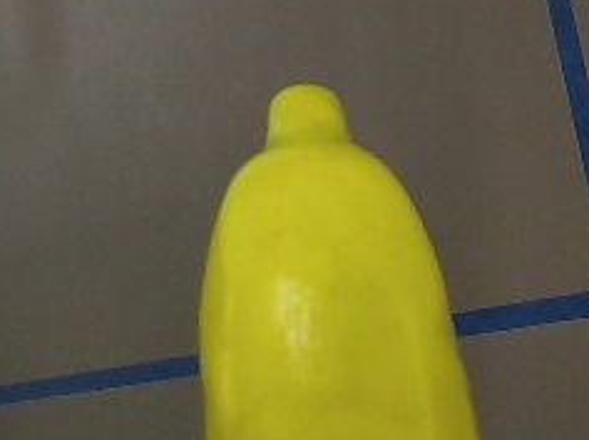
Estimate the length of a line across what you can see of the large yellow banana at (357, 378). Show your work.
Physical span ~ 3.2 cm
Edges: (206, 393), (461, 368)
Span in the image = sqrt((461 - 206)**2 + (393 - 368)**2) = 256 px
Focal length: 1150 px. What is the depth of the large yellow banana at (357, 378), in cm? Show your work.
Depth = focal length * physical span / span in the image = 1150 * 3.2 / 256 = 14.4 cm
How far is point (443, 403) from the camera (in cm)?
13.9
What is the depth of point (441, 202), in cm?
50.4
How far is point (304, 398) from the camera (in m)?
0.137
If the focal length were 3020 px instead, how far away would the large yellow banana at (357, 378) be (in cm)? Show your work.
Depth = focal length * physical span / span in the image = 3020 * 3.2 / 256 = 37.8 cm
